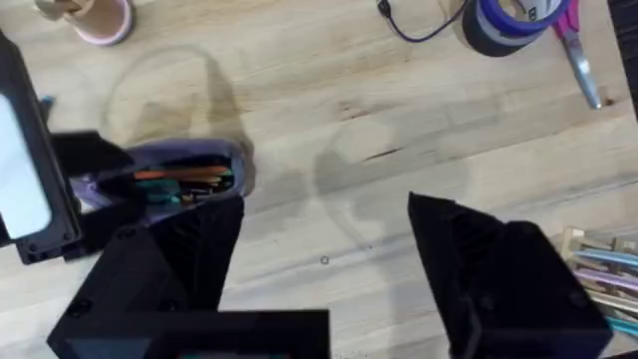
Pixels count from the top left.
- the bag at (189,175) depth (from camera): 46cm
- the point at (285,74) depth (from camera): 50cm
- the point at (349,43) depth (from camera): 50cm
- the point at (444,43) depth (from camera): 49cm
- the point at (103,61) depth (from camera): 51cm
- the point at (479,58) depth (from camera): 49cm
